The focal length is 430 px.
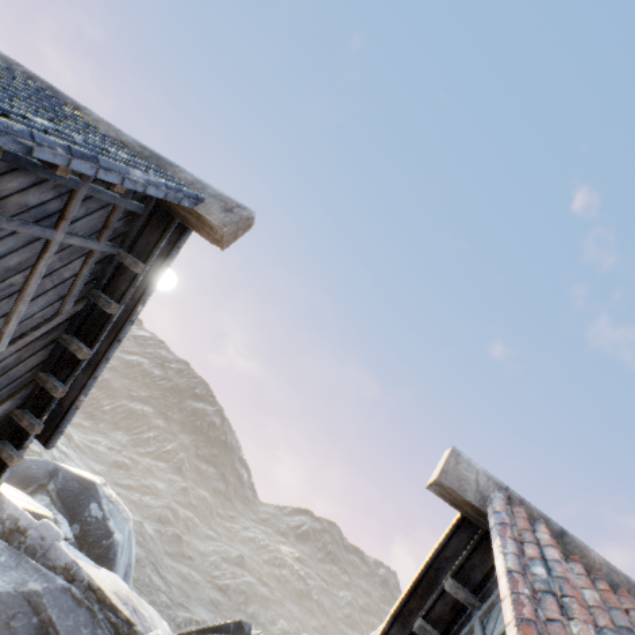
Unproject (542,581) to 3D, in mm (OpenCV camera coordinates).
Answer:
(1298, 1524, 2413)

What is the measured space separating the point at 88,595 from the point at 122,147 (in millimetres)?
12819

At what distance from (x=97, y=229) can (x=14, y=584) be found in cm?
1132

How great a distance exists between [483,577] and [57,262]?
13.8 feet

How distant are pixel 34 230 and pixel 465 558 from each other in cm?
411

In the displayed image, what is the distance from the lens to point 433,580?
11.5 ft

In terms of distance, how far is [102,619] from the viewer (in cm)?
1115

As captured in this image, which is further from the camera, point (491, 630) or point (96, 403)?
point (96, 403)

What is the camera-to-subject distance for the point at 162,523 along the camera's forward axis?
183 feet

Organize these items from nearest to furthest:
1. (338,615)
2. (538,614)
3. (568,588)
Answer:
(538,614) → (568,588) → (338,615)

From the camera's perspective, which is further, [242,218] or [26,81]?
[26,81]

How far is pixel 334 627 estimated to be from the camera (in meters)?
71.5

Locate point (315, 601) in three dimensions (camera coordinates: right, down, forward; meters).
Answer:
(-0.24, 49.30, 73.32)

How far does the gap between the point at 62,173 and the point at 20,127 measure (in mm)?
467

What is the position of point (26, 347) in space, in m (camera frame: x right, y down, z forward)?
(-2.43, 0.26, 3.68)

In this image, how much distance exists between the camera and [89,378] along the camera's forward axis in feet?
12.9

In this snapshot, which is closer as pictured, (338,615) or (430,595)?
(430,595)

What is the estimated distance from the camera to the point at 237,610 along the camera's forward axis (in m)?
50.9

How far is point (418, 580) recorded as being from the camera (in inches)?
139

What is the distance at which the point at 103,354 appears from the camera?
12.9 feet

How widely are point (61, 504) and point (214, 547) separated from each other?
1945 inches

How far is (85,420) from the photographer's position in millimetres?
74449

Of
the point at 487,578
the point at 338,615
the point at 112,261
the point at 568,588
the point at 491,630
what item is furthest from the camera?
the point at 338,615
